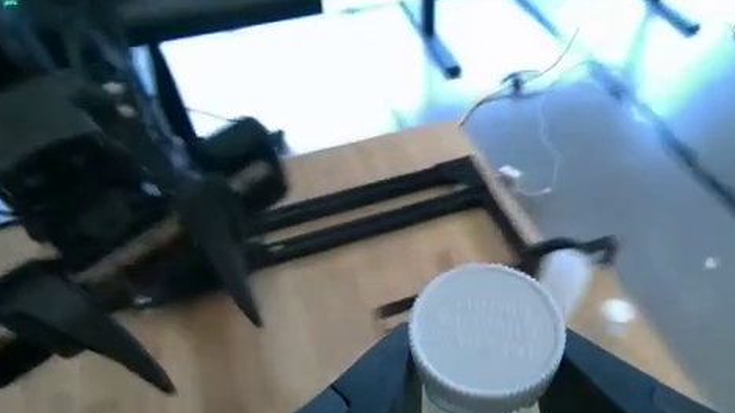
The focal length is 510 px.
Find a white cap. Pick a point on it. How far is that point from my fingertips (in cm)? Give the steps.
Where the fingertips would meet: at (486, 341), depth ≈ 10.9 cm
White cap: at (487, 329), depth ≈ 8.4 cm
Forward = object depth - fingertip depth = 8.4 - 10.9 = -2.5 cm
Right of the fingertips ≈ -0.2 cm
Down from the fingertips ≈ -0.6 cm
Total distance = √(forward² + right² + down²) = √((-2.5)² + (-0.2)² + (-0.6)²) = 2.6 cm
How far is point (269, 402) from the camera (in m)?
0.51
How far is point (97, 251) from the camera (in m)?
0.25
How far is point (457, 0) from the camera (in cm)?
291.6
